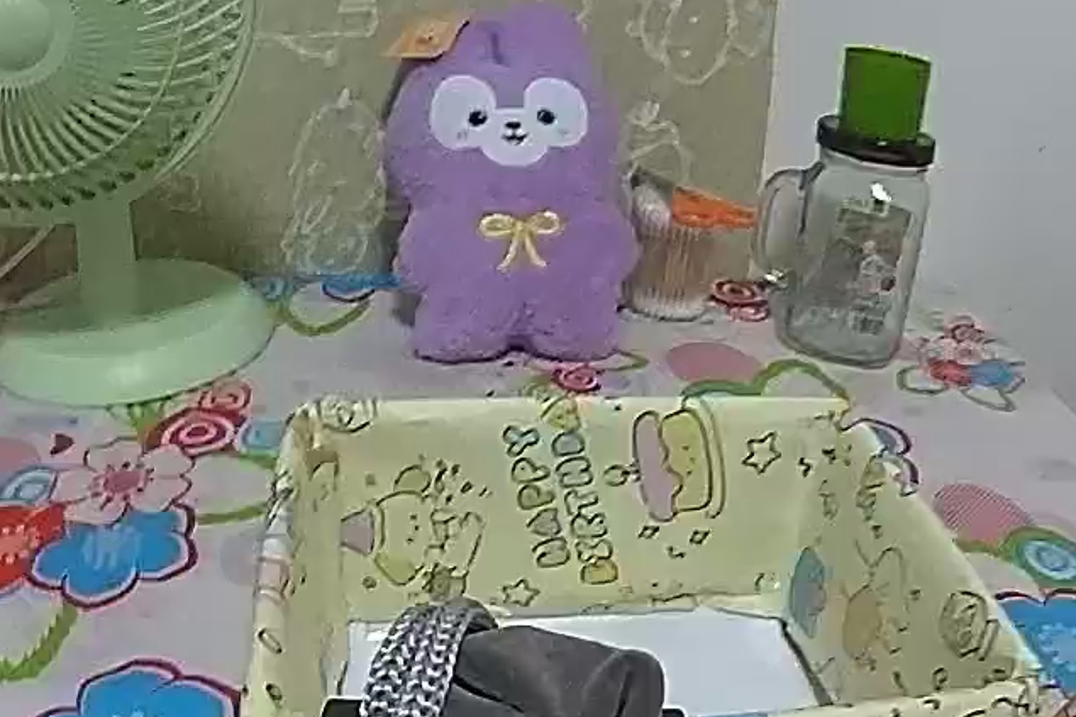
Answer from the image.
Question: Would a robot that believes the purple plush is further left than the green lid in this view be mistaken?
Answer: no

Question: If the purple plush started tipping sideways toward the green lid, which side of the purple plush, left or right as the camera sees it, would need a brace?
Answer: right

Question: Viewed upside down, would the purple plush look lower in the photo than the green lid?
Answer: no

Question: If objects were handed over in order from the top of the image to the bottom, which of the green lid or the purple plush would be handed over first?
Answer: the green lid

